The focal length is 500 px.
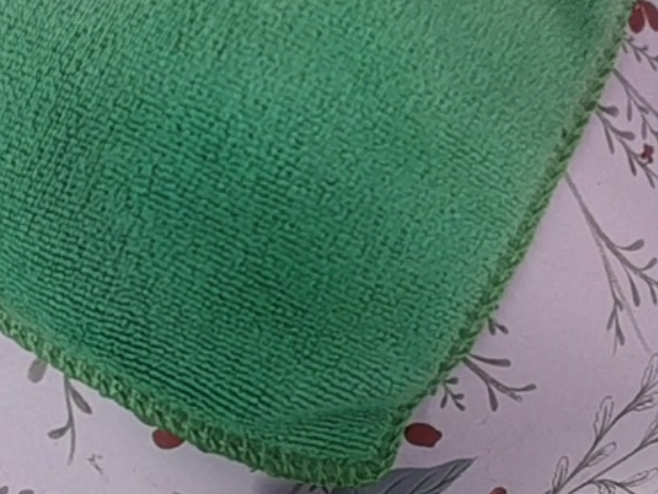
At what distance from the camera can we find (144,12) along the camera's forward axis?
66 millimetres

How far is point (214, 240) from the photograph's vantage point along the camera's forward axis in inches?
2.97

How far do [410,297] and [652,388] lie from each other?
0.077 m

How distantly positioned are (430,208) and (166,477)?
0.074 meters

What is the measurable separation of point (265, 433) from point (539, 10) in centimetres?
8.9

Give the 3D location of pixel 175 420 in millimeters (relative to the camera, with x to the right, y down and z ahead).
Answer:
(-27, 30, 80)

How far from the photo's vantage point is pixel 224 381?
0.263 ft

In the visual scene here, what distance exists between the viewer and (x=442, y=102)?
0.076 m

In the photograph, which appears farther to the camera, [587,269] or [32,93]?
[587,269]

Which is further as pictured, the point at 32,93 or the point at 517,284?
the point at 517,284

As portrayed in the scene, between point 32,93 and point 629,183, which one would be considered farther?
point 629,183

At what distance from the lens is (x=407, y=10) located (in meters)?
0.072

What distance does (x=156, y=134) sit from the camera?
2.77 inches

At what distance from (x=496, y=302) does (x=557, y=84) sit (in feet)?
0.136

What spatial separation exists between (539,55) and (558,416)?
0.077m

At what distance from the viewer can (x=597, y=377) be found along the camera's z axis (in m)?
0.100

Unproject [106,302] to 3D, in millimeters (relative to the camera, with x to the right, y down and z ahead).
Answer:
(-36, 9, 75)

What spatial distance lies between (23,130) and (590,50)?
0.327 feet

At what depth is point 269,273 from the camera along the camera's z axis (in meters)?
0.078

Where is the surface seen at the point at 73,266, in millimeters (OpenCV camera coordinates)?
(-41, 3, 73)

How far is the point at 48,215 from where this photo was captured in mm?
70
